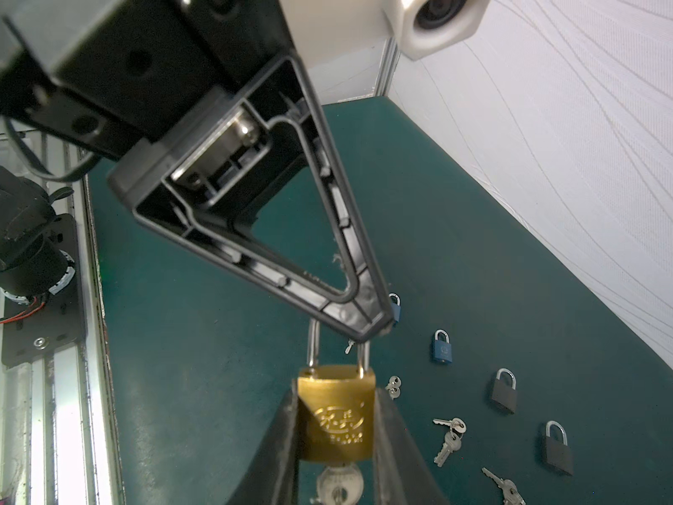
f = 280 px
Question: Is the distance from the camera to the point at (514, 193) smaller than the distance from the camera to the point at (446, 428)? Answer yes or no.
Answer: No

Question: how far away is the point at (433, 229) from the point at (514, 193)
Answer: Around 21.5 centimetres

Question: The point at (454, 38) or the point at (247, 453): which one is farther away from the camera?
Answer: The point at (247, 453)

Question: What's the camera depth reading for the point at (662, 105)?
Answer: Around 38.4 centimetres

